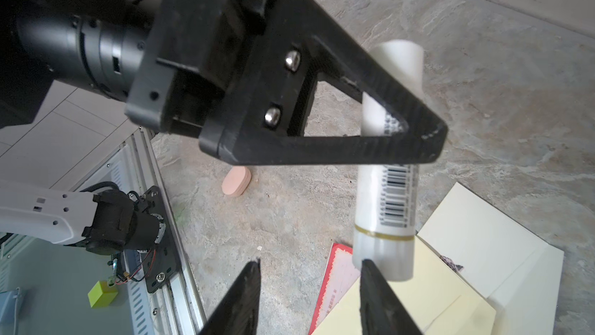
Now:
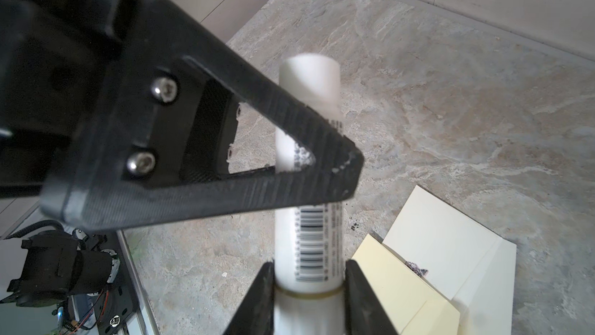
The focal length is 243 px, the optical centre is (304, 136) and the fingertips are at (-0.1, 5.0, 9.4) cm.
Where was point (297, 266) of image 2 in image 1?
[382, 213]
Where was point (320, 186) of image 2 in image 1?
[412, 149]
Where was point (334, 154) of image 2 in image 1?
[425, 124]
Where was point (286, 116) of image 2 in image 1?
[386, 90]
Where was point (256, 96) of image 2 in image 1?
[363, 71]
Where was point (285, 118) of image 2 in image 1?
[385, 91]
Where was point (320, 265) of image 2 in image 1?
[401, 214]
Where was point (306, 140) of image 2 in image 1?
[402, 110]
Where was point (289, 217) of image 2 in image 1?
[377, 174]
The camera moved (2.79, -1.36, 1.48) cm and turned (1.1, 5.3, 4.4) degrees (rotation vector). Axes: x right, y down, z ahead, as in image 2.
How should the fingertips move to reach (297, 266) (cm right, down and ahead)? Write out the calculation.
In image 1: (382, 213)
Lens distortion: small
Without the rotation = (382, 213) rotated by (-1.1, -5.3, -4.4) degrees = (364, 211)
Shift in x = 364 - 297 = 67 px
Pixels from centre = 364 - 304 = 60 px
Depth = (focal length · move right - pixels from centre · move ahead) / shift = (243 · 2.79 - 60 · 1.48) / 67 = (677.97 - 88.8) / 67 = 589.17 / 67 = 8.8 cm
Right of the camera ≈ -0.3 cm
Down from the camera ≈ 4.4 cm
From the fingertips = (right, down, depth) - fingertips = (-0.3, 4.4, 8.8) - (-0.1, 5.0, 9.4) = (-0.2, -0.6, -0.6) cm
Would the fingertips close on that exact spot? yes
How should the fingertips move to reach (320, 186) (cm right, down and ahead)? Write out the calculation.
In image 1: (412, 149)
Lens distortion: small
Without the rotation = (412, 149) rotated by (-1.1, -5.3, -4.4) degrees = (387, 146)
Shift in x = 387 - 320 = 67 px
Pixels from centre = 387 - 304 = 83 px
Depth = (focal length · move right - pixels from centre · move ahead) / shift = (243 · 2.79 - 83 · 1.48) / 67 = (677.97 - 122.84) / 67 = 555.13 / 67 = 8.3 cm
Right of the camera = (x - centre x) · depth / focal length = (320 - 304) · 8.3 / 243 = 0.5 cm
Down from the camera = (y - centre y) · depth / focal length = (186 - 136) · 8.3 / 243 = 1.7 cm
From the fingertips = (right, down, depth) - fingertips = (0.5, 1.7, 8.3) - (-0.1, 5.0, 9.4) = (0.6, -3.3, -1.1) cm
Would the fingertips close on that exact spot? no
